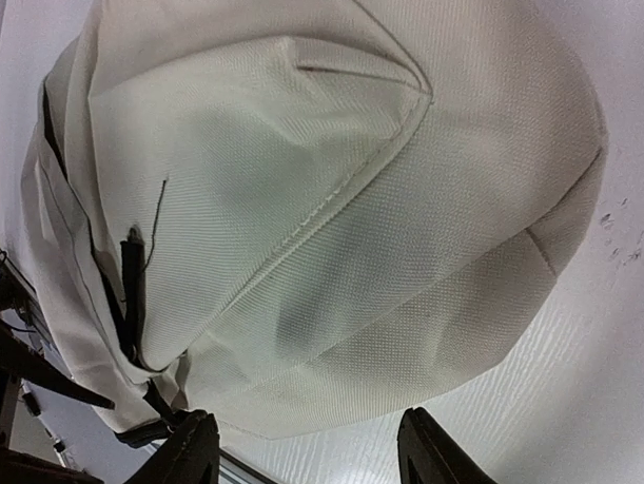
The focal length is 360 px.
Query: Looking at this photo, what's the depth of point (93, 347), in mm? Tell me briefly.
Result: The estimated depth of point (93, 347) from the camera is 203 millimeters.
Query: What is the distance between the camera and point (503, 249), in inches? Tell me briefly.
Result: The estimated depth of point (503, 249) from the camera is 3.5 inches.
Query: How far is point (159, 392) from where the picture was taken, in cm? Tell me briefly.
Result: Measured from the camera, point (159, 392) is 15.1 centimeters away.
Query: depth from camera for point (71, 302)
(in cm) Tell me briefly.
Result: Point (71, 302) has a depth from the camera of 20.1 centimeters.
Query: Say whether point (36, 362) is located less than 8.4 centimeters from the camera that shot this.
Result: no
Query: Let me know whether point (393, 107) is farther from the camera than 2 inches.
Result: yes
